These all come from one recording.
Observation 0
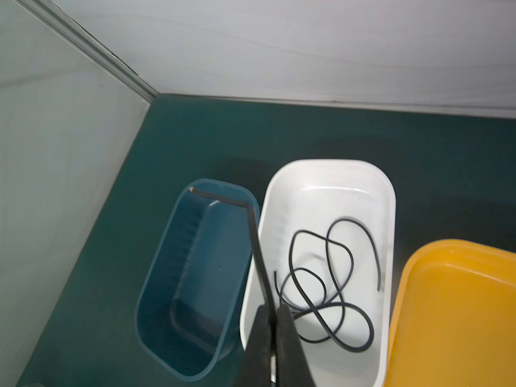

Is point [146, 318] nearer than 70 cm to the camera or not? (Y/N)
Y

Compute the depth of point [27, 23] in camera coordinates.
46.6 cm

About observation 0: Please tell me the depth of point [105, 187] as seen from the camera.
64.1 cm

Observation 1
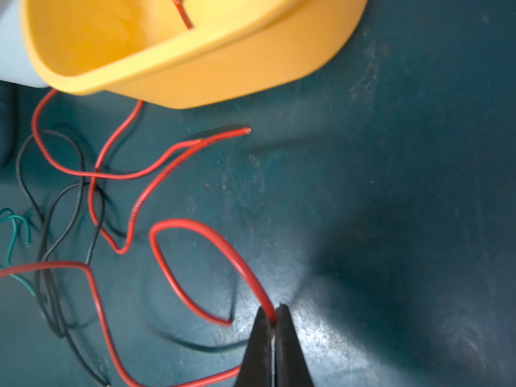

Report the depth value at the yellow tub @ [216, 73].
9.7 cm

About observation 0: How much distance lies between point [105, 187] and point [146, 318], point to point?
39.8 cm

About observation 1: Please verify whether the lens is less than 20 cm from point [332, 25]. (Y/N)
Y

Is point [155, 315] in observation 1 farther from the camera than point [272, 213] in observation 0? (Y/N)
N

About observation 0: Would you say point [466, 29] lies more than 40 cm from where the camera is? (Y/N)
N

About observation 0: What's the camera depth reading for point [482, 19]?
21.4 cm

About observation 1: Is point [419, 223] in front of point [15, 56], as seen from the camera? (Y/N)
Y

